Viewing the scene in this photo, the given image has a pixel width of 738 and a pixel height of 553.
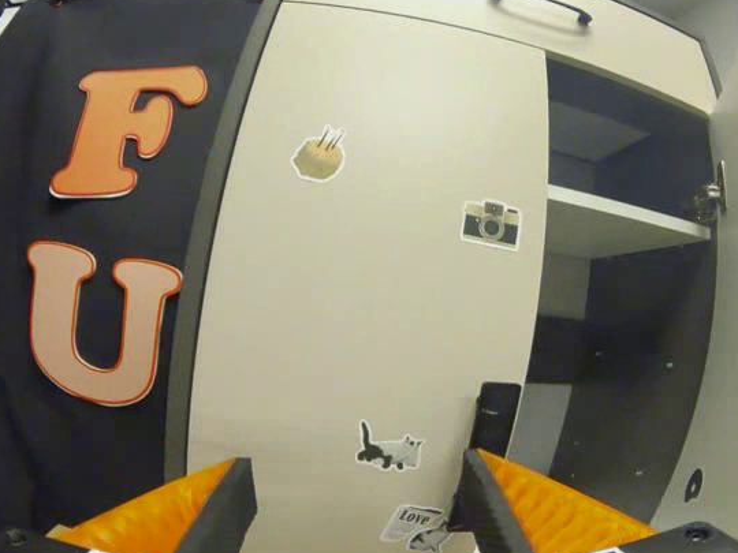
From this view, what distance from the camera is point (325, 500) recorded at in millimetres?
313

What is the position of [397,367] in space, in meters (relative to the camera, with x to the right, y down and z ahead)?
(0.021, 0.078, 0.321)

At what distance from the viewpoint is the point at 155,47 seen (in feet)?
2.409

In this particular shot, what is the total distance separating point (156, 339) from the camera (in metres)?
0.726

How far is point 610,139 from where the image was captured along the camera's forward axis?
0.559m

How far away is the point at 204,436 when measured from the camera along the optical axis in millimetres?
305

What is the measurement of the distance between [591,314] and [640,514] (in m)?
0.378

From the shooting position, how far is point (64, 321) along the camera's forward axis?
68.5cm

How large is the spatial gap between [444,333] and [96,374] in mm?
707

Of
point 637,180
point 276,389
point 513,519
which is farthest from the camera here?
point 637,180

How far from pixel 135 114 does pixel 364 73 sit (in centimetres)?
62.4

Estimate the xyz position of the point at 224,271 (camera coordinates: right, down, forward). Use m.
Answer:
(-0.108, -0.004, 0.314)

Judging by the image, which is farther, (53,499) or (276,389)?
(53,499)

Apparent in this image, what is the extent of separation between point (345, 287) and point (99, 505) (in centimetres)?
87.5

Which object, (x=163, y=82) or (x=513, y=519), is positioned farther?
(x=163, y=82)

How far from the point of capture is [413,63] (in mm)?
339

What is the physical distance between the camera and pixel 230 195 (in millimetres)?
318

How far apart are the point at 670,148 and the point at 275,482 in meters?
0.643

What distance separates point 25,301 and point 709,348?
108.9 cm

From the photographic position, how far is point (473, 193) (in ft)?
1.099

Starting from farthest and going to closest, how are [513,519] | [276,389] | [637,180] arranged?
[637,180] → [276,389] → [513,519]

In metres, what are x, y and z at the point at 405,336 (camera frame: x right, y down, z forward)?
(0.027, 0.051, 0.323)

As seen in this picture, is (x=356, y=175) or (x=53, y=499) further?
(x=53, y=499)
